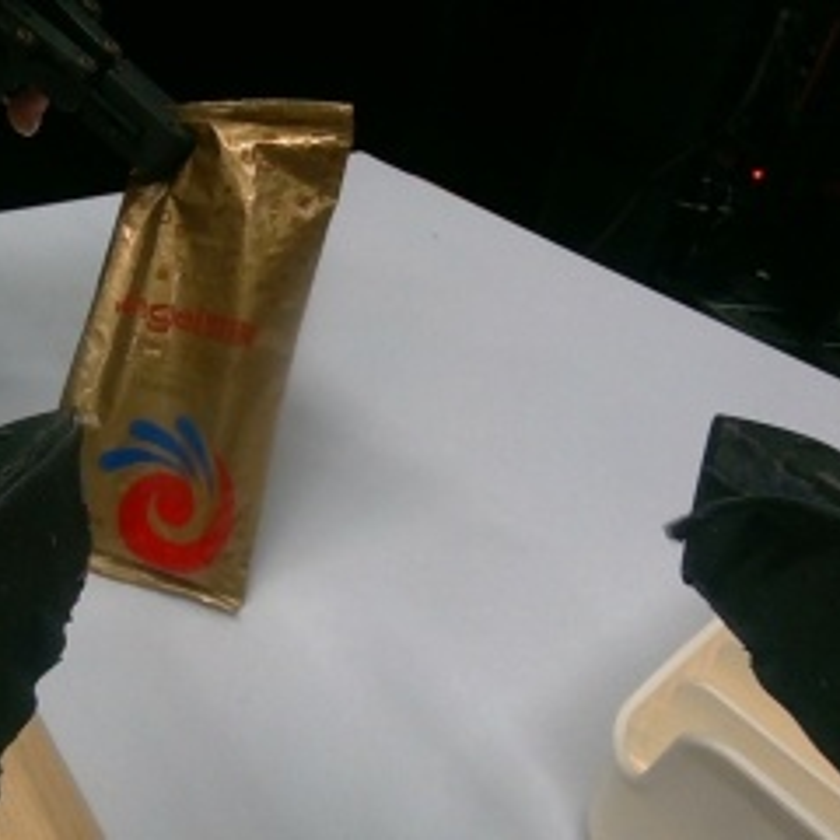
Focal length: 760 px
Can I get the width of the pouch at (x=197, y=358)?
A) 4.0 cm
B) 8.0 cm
B
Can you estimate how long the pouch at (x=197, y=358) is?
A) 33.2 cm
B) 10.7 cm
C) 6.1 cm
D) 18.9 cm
D
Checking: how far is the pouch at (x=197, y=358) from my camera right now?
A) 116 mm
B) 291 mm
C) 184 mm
B
